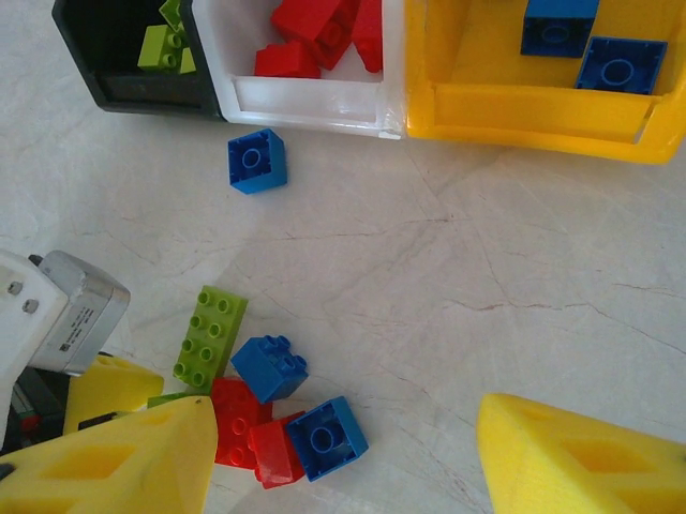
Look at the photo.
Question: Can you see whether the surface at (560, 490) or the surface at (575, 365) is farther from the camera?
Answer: The surface at (575, 365)

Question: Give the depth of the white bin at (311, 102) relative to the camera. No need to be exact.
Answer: 9 inches

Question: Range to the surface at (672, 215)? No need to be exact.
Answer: 8 inches

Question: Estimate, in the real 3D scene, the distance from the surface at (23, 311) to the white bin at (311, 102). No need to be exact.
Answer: 7 inches

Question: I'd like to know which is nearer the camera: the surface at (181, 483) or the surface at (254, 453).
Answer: The surface at (181, 483)

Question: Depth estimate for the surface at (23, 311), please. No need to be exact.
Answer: 6 inches

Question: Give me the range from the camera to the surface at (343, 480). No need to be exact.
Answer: 9 inches

